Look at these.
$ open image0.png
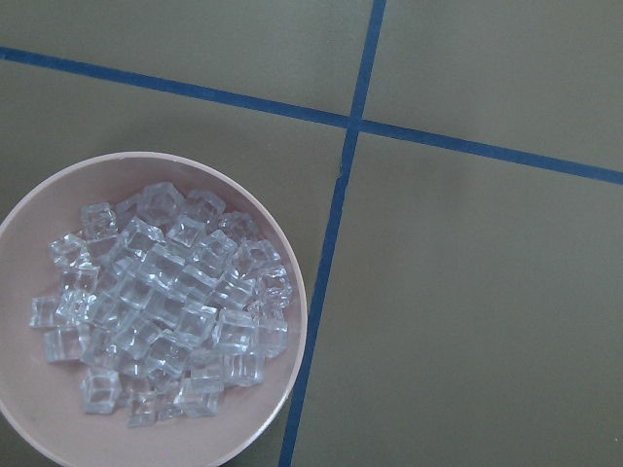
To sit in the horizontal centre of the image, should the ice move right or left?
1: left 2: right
2
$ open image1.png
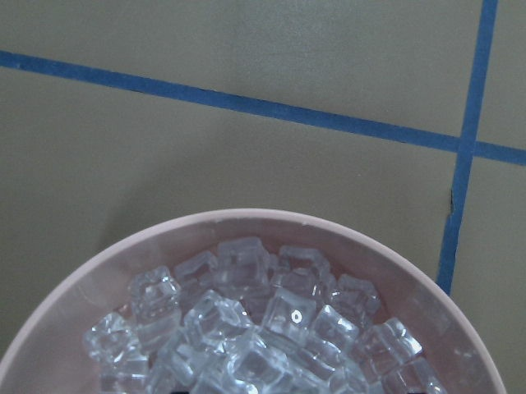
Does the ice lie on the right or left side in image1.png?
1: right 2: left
1
